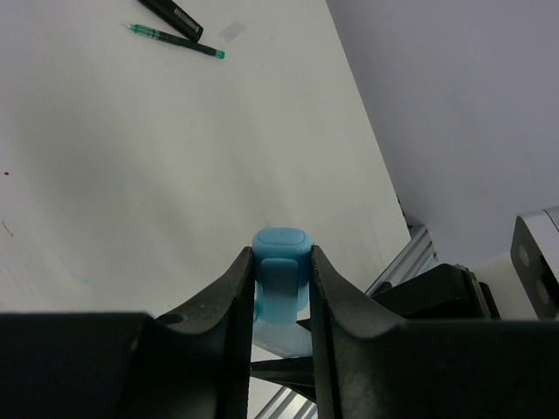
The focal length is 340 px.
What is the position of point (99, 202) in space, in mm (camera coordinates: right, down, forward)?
(-174, -8, 319)

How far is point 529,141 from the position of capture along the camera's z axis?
563mm

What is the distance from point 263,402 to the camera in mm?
412

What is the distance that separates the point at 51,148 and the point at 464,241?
718 millimetres

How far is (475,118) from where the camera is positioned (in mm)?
601

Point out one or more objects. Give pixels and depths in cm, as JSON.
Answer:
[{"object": "short pale-blue tube cap", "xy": [281, 240], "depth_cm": 13.4}]

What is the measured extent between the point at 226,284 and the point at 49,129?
288mm

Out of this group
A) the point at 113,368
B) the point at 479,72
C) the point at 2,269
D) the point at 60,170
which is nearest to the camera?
the point at 113,368

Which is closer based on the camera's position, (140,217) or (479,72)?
(140,217)

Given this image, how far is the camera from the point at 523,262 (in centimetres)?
15.3

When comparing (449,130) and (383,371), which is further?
(449,130)

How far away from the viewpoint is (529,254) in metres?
0.145

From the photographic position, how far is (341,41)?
0.693 meters

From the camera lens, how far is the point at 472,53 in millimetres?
564

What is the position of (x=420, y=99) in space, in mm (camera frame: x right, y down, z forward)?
(259, -211, 647)

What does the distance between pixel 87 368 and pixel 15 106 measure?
34.4 cm

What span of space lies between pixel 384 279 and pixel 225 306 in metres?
0.571

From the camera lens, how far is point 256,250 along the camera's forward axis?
0.134 m
